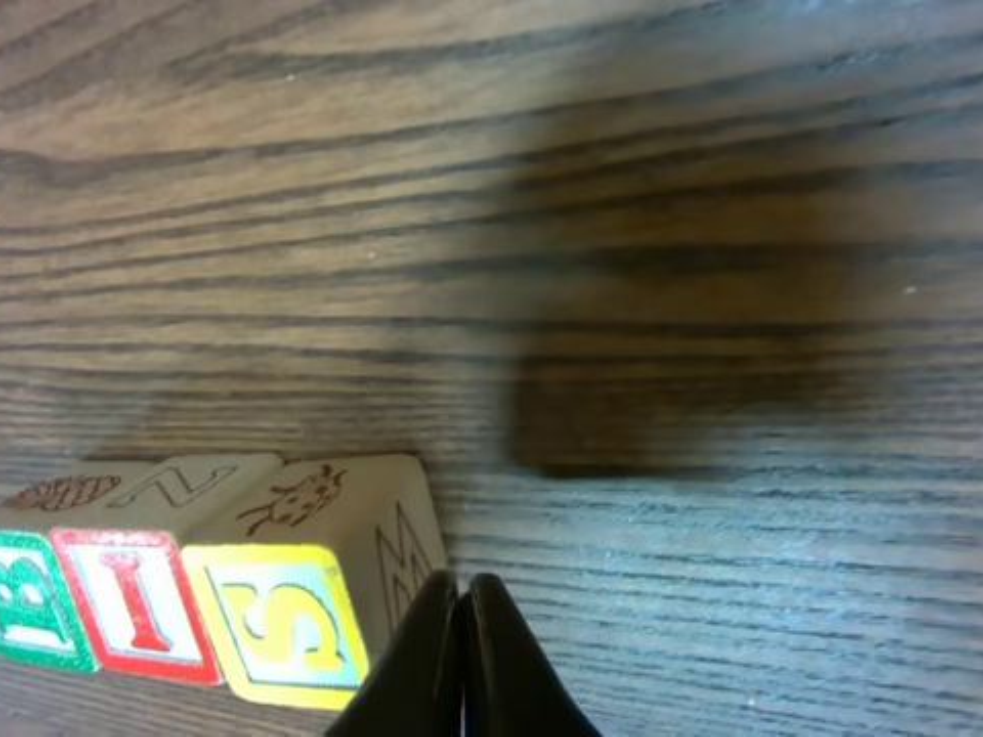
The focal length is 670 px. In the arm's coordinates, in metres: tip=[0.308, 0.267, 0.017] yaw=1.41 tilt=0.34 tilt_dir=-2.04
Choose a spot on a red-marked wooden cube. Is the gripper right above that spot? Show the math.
Red-marked wooden cube: pixel (117, 549)
Going straight down, the gripper lands at: (504, 519)
Gap right in the image ≈ -0.057 m
Gap up in the image ≈ 0.000 m
Image right, in the arm's axes = (cos(yaw), sin(yaw)) = (cos(1.41), sin(1.41)) = (0.160, 0.987)
Image up, in the arm's axes = (-sin(yaw), cos(yaw)) = (-0.987, 0.160)
Move = gap right × image right + gap up × image up = -0.057 × (0.160, 0.987) + 0.000 × (-0.987, 0.160) = (-0.009, -0.056) m
New position = tip + move = (0.308, 0.267) + (-0.009, -0.056) = (0.299, 0.211) m
Length of the move = √((-0.009)² + (-0.056)²) = 0.057 m
Lined up (within 0.02 m)? 0.057 ≥ 0.02, so no
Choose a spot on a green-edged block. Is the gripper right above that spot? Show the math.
Green-edged block: pixel (7, 564)
Going straight down, the gripper lands at: (504, 519)
Gap right in the image ≈ -0.086 m
Gap up in the image ≈ -0.010 m
Image right, in the arm's axes = (cos(yaw), sin(yaw)) = (cos(1.41), sin(1.41)) = (0.160, 0.987)
Image up, in the arm's axes = (-sin(yaw), cos(yaw)) = (-0.987, 0.160)
Move = gap right × image right + gap up × image up = -0.086 × (0.160, 0.987) + (-0.010) × (-0.987, 0.160) = (-0.004, -0.086) m
New position = tip + move = (0.308, 0.267) + (-0.004, -0.086) = (0.304, 0.181) m
Length of the move = √((-0.004)² + (-0.086)²) = 0.086 m
Lined up (within 0.02 m)? 0.086 ≥ 0.02, so no
